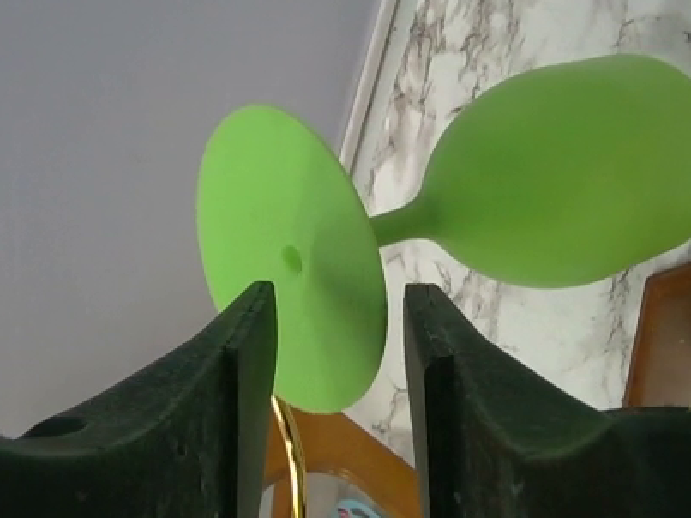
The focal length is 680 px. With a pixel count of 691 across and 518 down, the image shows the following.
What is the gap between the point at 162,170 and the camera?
42.9 cm

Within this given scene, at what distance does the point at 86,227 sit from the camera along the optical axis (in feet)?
1.37

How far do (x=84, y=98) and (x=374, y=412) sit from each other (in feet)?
1.09

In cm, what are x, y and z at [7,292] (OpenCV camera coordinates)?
(-19.9, 1.9, 40.7)

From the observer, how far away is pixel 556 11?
0.37 m

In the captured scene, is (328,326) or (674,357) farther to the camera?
(674,357)

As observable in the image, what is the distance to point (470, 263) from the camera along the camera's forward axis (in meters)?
0.20

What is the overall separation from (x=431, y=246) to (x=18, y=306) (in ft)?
0.88

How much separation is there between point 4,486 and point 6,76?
34.3 cm

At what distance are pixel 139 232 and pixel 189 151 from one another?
6.3 centimetres

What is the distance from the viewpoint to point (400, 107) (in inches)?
18.36

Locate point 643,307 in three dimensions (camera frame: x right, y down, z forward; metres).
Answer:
(0.162, 0.027, 0.362)

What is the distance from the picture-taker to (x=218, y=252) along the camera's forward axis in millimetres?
181

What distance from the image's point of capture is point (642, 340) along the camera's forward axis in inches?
14.35

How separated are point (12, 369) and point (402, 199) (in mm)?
281

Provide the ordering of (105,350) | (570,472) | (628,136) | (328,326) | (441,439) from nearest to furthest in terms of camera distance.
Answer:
(570,472)
(441,439)
(328,326)
(628,136)
(105,350)

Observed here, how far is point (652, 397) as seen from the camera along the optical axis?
0.37m

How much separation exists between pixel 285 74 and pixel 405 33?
0.09m

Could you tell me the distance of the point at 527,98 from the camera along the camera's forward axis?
8.01 inches

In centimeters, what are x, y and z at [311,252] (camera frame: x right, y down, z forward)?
(-0.8, -0.1, 15.2)

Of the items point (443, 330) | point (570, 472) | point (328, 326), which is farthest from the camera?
point (328, 326)

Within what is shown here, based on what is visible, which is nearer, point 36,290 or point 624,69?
point 624,69
